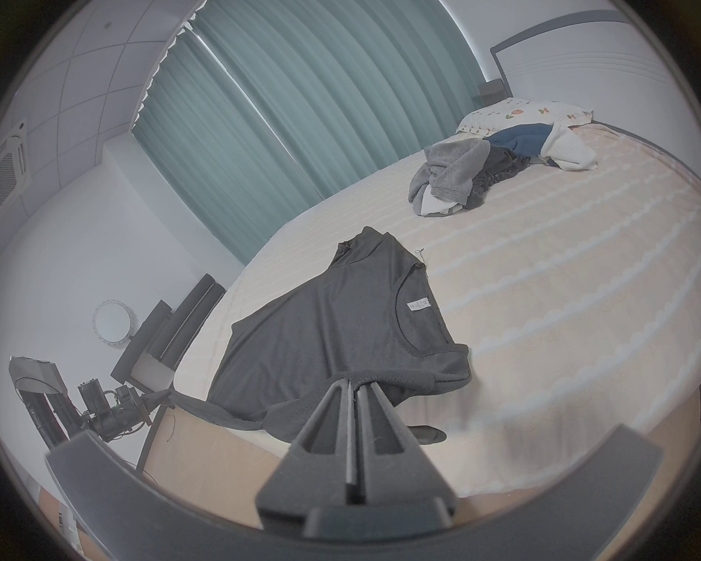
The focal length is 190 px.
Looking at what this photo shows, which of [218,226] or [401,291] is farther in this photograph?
[218,226]

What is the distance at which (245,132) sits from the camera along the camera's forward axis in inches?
52.98

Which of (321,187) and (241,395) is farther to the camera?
(321,187)

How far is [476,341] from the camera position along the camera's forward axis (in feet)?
0.642

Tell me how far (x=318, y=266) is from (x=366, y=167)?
4.266 feet

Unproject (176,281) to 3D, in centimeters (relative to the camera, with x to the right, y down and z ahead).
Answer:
(-208.4, 0.9, 180.2)

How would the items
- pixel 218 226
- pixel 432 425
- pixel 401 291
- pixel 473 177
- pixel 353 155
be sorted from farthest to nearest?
pixel 218 226, pixel 353 155, pixel 473 177, pixel 401 291, pixel 432 425

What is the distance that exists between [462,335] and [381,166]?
159.7 centimetres

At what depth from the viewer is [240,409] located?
0.995ft

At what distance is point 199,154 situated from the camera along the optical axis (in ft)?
4.906

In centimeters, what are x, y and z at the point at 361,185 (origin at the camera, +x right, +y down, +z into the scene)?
(6.9, -59.7, 113.0)

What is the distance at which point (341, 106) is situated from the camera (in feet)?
3.803

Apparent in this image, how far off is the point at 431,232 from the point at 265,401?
1.535ft

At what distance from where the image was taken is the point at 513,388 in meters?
0.139

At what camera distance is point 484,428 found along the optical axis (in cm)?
13.0

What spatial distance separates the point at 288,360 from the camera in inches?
13.42

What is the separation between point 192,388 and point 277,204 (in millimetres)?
1801

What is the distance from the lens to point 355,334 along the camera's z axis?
305 millimetres

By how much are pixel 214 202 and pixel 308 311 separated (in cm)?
235.7

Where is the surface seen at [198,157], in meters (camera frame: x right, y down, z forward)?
(-1.645, -1.339, 1.514)

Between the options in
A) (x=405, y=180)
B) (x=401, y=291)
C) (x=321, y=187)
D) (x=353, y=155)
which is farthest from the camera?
(x=321, y=187)

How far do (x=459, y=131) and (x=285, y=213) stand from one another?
170.3 cm

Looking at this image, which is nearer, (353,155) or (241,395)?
(241,395)
